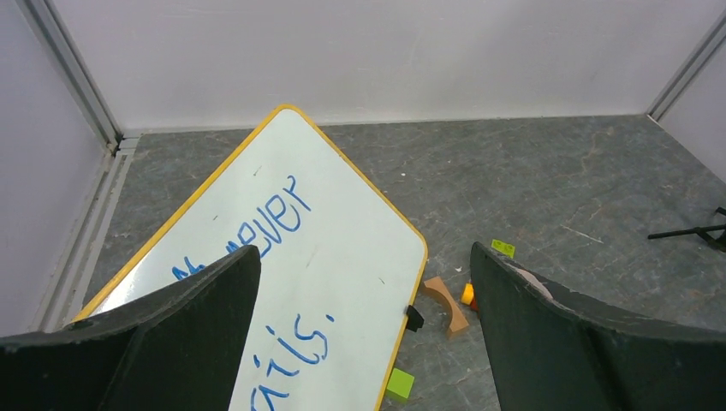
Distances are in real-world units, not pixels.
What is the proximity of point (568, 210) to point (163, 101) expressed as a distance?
0.740 metres

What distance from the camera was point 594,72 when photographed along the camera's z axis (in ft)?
2.535

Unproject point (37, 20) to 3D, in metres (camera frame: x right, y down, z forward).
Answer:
(-0.465, -0.262, 0.517)

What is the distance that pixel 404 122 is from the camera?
756 mm

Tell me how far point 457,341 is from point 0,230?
571mm

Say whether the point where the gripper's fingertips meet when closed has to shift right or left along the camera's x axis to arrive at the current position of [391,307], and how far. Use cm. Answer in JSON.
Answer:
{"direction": "right", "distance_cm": 2.9}

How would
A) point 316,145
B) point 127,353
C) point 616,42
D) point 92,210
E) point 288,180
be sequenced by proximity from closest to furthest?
point 127,353 → point 288,180 → point 316,145 → point 92,210 → point 616,42

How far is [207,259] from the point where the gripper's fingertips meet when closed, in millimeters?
217

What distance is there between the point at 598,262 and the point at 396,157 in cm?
36.8

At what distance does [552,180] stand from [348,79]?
0.423 metres

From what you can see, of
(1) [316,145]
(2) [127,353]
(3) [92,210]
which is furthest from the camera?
(3) [92,210]

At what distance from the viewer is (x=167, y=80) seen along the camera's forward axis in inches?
25.11

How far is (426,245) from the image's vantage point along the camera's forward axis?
1.705 feet

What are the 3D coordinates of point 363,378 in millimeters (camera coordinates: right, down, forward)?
(-6, 178, 384)

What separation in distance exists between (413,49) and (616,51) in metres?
0.430

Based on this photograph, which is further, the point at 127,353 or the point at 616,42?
the point at 616,42

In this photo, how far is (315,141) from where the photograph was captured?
43.6cm

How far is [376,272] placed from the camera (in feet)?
1.445

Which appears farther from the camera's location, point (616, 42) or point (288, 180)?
point (616, 42)

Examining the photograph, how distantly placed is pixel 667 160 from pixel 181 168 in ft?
3.067

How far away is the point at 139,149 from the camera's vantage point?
64.5 centimetres

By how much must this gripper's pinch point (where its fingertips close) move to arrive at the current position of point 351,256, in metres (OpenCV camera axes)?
(-0.018, 0.038, 0.274)

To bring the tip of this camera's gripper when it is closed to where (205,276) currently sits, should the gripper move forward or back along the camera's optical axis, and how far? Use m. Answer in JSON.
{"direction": "back", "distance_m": 0.043}

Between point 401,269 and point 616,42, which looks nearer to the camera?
point 401,269

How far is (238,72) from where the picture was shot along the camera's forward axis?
649mm

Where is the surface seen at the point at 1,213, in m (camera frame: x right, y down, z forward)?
(-0.443, 0.008, 0.443)

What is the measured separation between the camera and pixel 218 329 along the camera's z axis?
4.17 inches
